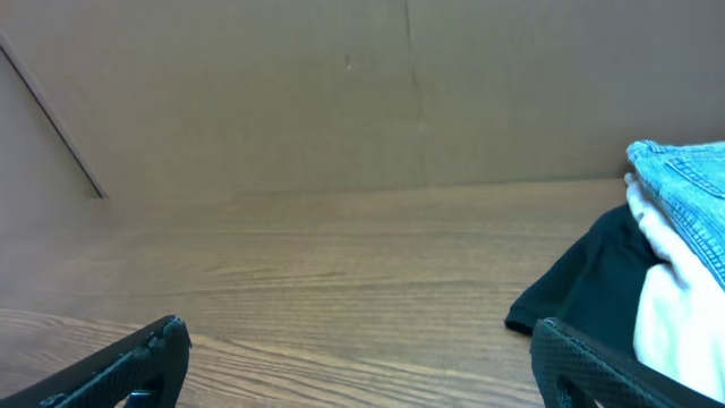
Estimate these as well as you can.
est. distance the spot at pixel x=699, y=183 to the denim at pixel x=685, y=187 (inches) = 0.6
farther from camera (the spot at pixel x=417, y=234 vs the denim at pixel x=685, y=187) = spot at pixel x=417, y=234
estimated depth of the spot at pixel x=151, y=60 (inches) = 26.8
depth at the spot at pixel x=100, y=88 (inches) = 29.6
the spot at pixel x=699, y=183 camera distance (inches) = 13.8
